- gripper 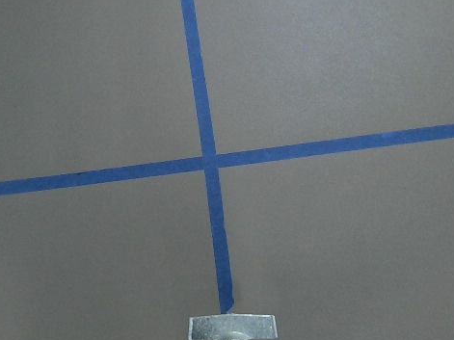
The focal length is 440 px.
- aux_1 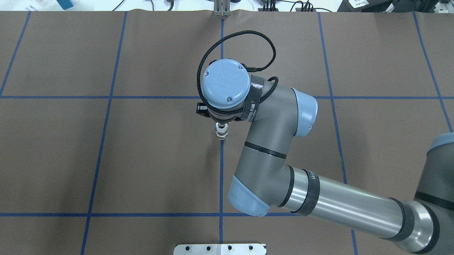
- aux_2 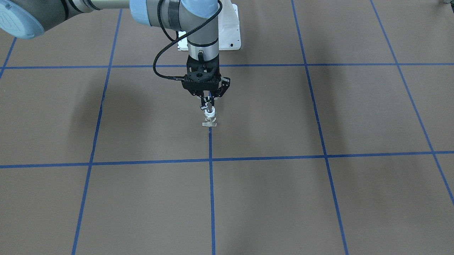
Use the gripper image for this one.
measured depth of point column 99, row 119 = 0.326 m
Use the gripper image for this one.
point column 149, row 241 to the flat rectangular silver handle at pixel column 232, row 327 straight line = 0.093 m
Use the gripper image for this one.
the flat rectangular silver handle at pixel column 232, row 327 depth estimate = 0.242 m
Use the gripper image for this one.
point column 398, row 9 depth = 0.344 m
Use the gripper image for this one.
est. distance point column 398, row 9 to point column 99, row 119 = 0.238 m
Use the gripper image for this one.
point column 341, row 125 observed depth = 0.323 m
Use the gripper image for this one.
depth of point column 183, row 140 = 0.322 m
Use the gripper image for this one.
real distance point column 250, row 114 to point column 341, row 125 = 0.065 m
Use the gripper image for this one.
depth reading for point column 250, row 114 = 0.326 m
